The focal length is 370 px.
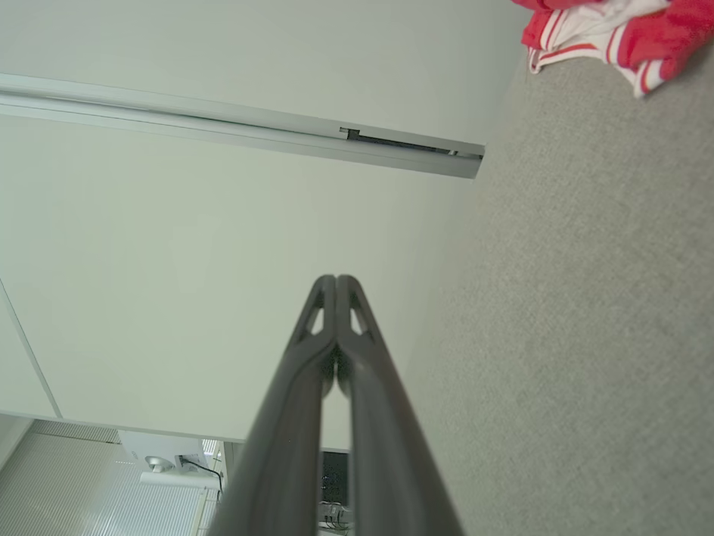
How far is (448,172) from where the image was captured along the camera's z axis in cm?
69.2

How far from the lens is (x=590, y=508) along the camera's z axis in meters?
0.183

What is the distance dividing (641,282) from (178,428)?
132.6cm

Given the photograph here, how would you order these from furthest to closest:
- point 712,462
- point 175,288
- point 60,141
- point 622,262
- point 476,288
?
1. point 175,288
2. point 60,141
3. point 476,288
4. point 622,262
5. point 712,462

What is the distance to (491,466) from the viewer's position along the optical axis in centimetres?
27.0

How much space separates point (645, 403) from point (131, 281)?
3.053 feet

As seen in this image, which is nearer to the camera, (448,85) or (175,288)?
(448,85)

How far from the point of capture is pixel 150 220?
0.739 meters

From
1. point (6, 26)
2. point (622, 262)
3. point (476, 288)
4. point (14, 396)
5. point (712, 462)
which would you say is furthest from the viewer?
point (14, 396)

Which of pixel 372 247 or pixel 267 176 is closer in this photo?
pixel 267 176

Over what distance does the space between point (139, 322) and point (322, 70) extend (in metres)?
0.742

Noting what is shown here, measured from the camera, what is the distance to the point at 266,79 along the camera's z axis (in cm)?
58.8

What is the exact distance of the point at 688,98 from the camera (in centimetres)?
15.7

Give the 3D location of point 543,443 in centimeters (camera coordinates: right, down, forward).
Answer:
(10.9, 10.3, 22.0)

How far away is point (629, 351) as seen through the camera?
0.172 m

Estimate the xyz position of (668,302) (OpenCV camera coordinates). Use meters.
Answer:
(0.130, 0.014, 0.156)

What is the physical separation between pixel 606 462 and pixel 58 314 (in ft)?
3.704

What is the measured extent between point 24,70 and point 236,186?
15.26 inches

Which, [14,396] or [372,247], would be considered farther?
[14,396]

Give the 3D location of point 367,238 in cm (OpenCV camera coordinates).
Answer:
(2.1, -6.2, 77.0)

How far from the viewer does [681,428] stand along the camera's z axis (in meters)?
0.146

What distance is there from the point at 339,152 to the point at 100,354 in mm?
864

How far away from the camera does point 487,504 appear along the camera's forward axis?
269 millimetres
